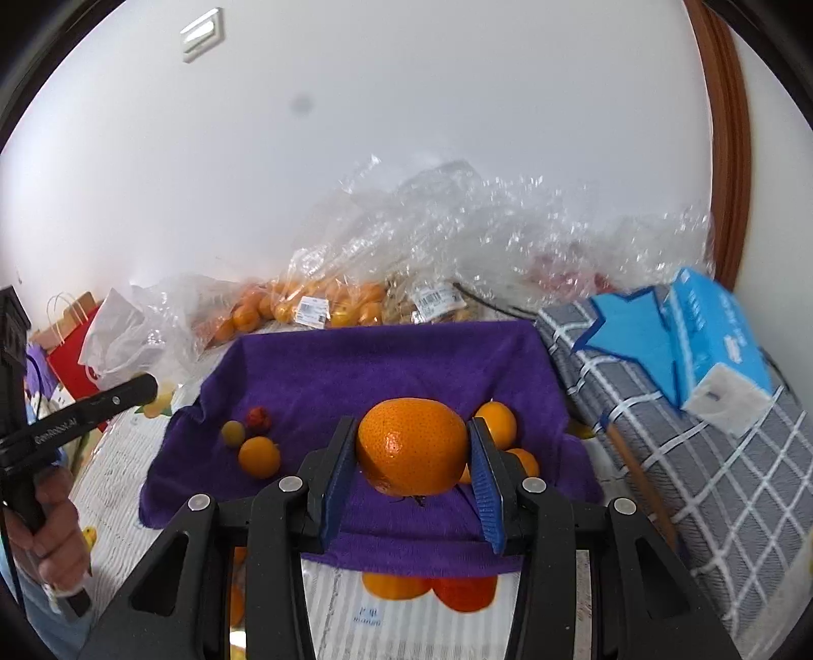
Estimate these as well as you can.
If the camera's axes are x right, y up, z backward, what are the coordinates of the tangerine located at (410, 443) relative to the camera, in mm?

0, -32, -99

